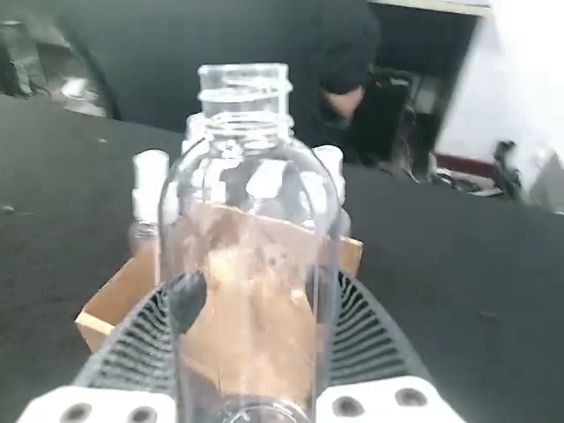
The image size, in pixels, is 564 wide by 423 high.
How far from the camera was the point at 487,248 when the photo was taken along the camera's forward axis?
0.37 meters

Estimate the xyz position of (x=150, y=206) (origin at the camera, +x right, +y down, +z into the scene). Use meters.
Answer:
(-0.082, -0.001, 0.261)

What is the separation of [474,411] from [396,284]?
0.11 meters

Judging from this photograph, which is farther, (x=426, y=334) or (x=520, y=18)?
(x=520, y=18)

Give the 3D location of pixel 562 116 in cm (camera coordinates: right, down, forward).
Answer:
(84.2, -26.8, 117.9)

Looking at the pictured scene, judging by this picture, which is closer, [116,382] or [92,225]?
[116,382]

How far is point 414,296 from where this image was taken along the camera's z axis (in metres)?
0.33

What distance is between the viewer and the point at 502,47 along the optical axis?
146.6cm

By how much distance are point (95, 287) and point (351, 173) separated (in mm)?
283

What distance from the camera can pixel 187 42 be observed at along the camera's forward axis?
2.063 ft

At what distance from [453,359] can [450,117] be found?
1.56 m

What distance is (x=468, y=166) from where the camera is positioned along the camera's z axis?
166.6cm

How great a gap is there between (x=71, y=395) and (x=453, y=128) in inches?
71.33

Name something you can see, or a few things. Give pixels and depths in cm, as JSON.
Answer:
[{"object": "box", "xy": [101, 311], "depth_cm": 25.8}]

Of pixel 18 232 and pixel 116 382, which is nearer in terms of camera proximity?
pixel 116 382

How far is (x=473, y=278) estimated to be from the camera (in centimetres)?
34.7

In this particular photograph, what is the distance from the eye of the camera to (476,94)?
155.7cm

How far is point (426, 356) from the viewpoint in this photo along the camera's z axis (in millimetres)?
291
